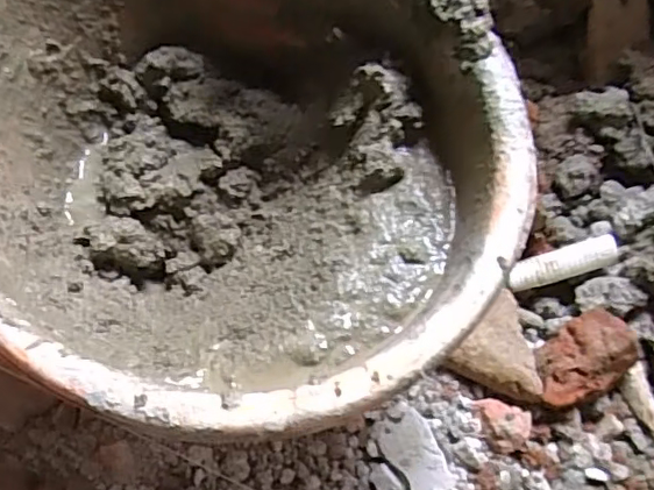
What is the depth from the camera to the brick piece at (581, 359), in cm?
40.5
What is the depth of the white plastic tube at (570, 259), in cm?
42.6
